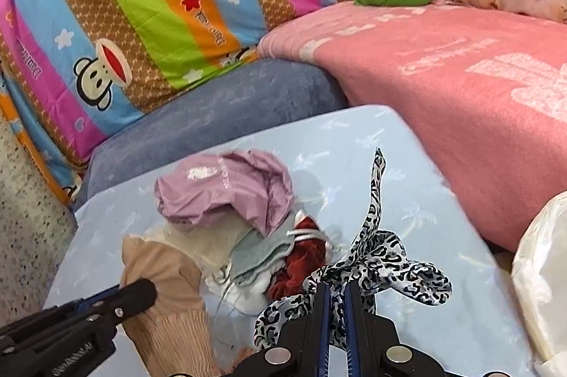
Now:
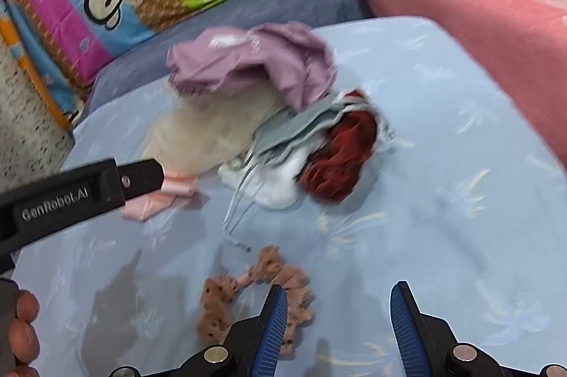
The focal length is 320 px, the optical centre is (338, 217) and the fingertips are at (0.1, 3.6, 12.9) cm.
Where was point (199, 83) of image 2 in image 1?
[182, 217]
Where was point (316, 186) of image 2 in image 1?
[279, 299]
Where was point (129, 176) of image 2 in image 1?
[123, 307]
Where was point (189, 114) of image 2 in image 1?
[177, 236]
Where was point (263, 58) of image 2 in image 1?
[229, 200]
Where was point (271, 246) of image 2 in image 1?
[248, 346]
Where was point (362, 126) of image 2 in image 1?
[310, 255]
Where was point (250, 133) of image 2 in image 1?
[227, 252]
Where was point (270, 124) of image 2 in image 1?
[242, 245]
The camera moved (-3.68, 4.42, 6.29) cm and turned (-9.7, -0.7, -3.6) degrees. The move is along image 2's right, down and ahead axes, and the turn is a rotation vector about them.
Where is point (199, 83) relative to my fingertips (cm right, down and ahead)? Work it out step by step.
Same point in image 1: (182, 217)
Lens distortion: too large to triangulate
Depth ≈ 20.5 cm
Right of the camera ≈ -10.2 cm
Down from the camera ≈ -9.9 cm
From the fingertips = (right, down, depth) − fingertips = (-10.2, -9.9, 20.5) − (0.1, 3.6, 12.9) = (-10.3, -13.5, 7.6) cm
Between the fingers? no
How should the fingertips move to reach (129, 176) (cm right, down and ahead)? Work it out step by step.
Same point in image 1: (123, 307)
Lens distortion: too large to triangulate
Depth ≈ 13.1 cm
Right of the camera ≈ -10.2 cm
Down from the camera ≈ -2.0 cm
From the fingertips = (right, down, depth) − fingertips = (-10.2, -2.0, 13.1) − (0.1, 3.6, 12.9) = (-10.3, -5.6, 0.2) cm
Between the fingers? no
